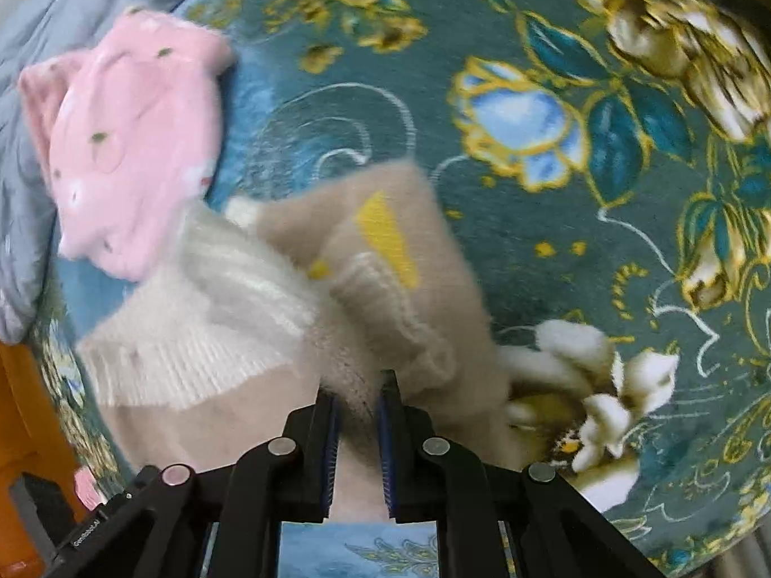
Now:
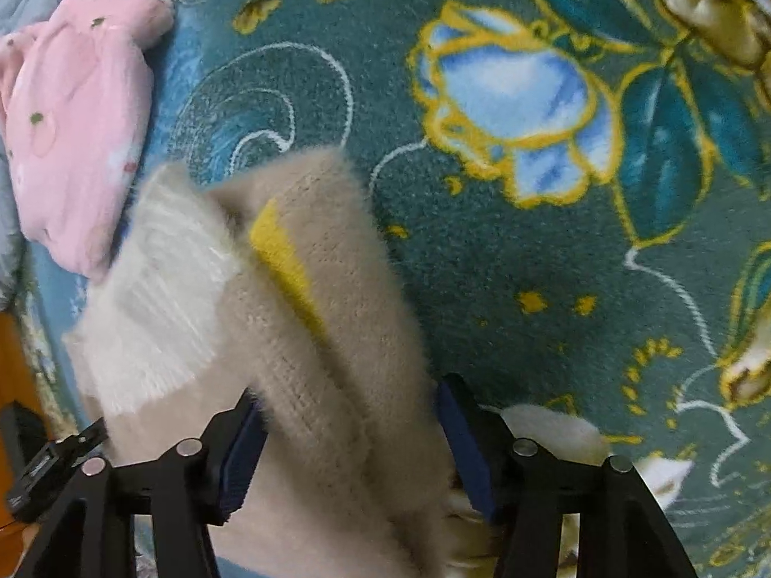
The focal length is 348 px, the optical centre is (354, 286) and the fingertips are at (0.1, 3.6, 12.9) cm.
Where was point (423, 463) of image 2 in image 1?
[488, 376]
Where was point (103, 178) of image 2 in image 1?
[180, 190]
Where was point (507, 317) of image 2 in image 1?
[531, 262]
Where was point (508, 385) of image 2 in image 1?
[537, 308]
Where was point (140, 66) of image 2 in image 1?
[214, 93]
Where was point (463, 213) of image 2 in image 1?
[496, 199]
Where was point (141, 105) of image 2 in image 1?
[216, 127]
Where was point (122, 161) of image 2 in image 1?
[200, 175]
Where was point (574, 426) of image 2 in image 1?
[587, 332]
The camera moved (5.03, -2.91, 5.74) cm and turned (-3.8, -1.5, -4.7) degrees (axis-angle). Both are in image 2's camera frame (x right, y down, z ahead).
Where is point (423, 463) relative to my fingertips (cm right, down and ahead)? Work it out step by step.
Same point in image 1: (488, 376)
Lens distortion: too large to triangulate
Depth ~ 12.2 cm
Right of the camera ~ 2.7 cm
Down from the camera ~ 6.9 cm
Offset = (right, down, depth) - fingertips = (2.7, 6.9, 12.2) - (0.1, 3.6, 12.9) = (2.6, 3.3, -0.7) cm
Between the fingers? no
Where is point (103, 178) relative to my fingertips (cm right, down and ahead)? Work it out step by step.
Same point in image 1: (180, 190)
Lens distortion: too large to triangulate
Depth ~ 19.2 cm
Right of the camera ~ -18.0 cm
Down from the camera ~ -7.7 cm
Offset = (right, down, depth) - fingertips = (-18.0, -7.7, 19.2) - (0.1, 3.6, 12.9) = (-18.1, -11.3, 6.3) cm
Between the fingers? no
